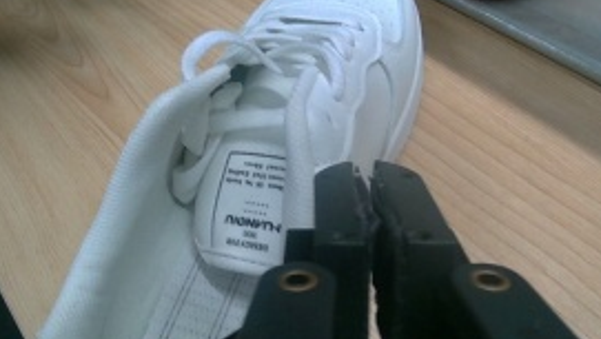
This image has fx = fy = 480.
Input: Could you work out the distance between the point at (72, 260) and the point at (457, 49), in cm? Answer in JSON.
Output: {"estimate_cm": 24.2}
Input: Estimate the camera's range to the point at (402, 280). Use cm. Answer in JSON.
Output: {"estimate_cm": 7.6}
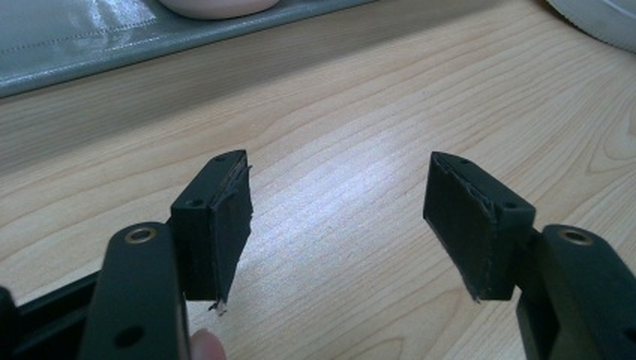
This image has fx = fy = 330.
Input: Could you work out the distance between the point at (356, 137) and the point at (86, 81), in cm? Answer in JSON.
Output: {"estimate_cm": 15.1}
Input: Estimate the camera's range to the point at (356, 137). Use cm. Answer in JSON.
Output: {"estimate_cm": 19.2}
